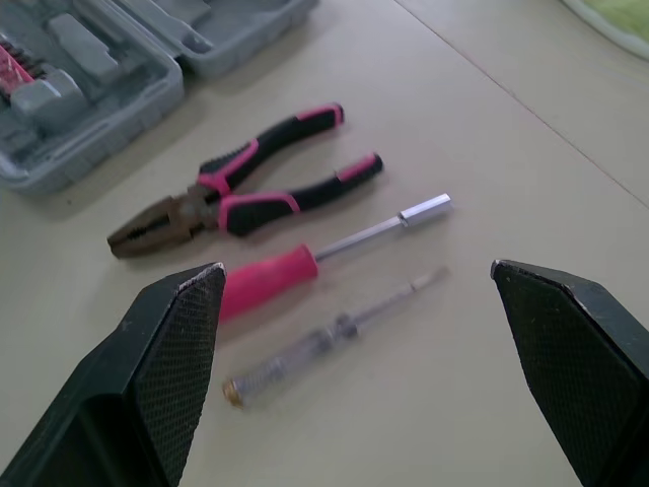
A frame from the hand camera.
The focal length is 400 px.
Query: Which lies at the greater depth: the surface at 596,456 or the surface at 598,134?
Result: surface at 598,134
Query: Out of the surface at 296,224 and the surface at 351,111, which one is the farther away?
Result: surface at 351,111
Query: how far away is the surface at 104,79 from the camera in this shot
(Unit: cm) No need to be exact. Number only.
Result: 25
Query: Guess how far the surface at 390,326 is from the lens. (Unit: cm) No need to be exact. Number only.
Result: 20
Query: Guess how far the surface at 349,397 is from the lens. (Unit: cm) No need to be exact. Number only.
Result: 19
